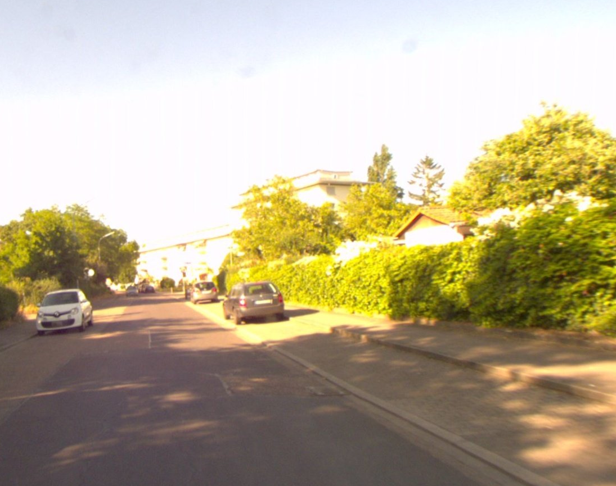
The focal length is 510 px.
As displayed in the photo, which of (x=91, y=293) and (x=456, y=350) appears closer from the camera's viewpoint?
(x=456, y=350)

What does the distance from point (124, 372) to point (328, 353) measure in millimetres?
4524

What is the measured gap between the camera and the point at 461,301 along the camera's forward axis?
12302 mm

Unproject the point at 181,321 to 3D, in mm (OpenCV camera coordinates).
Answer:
(-5117, 3151, 20096)

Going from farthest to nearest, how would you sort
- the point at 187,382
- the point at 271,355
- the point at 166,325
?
the point at 166,325 > the point at 271,355 > the point at 187,382

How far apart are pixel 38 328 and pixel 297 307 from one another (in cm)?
1114

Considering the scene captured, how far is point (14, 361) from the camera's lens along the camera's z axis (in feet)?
35.4

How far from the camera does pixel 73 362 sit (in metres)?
10.1

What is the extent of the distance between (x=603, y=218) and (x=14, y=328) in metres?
19.0

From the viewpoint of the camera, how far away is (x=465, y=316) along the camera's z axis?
41.0ft

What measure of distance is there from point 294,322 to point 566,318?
9.05 metres

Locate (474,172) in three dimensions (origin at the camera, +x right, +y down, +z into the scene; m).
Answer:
(3.81, -1.70, 14.99)

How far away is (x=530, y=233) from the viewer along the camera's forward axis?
10.1 meters

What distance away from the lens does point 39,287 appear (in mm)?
29584

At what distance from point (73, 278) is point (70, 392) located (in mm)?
32427

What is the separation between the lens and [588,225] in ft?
29.9

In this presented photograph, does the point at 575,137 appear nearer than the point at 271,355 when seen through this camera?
No

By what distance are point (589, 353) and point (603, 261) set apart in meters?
1.39

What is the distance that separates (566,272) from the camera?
945 cm

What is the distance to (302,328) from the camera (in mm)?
16157

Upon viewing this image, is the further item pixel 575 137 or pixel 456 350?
pixel 575 137

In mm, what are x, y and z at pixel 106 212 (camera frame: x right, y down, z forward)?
(-29688, -4930, 71344)

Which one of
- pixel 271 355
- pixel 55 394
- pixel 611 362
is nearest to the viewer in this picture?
pixel 55 394
